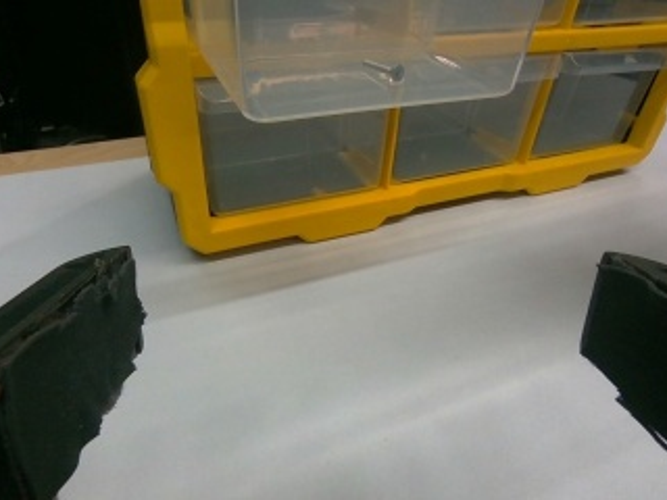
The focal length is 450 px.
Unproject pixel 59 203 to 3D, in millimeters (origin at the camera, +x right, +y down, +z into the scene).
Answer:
(-199, -34, 320)

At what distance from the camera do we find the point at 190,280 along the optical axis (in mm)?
261

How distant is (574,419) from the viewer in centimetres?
20.1

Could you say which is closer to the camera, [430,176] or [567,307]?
[567,307]

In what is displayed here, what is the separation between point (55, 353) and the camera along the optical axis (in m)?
0.064

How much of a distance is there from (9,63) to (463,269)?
68.38 inches

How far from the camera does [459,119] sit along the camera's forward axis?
0.307 metres

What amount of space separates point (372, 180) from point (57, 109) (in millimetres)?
1780

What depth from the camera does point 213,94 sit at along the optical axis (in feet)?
0.709

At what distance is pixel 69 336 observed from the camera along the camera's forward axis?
6.7 cm

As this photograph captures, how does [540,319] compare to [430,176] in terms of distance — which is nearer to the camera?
[540,319]

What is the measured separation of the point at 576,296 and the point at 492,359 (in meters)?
0.080

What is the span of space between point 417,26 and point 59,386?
15.8 centimetres

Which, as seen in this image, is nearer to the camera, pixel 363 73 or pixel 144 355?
pixel 363 73

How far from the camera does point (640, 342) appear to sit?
6.9 centimetres

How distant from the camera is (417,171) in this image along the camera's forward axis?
1.037ft

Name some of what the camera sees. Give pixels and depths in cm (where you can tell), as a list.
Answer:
- clear drawer (347,63)
- drawer screw (384,69): 16.3 cm

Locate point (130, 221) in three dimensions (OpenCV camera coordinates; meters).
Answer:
(-0.140, -0.019, 0.306)
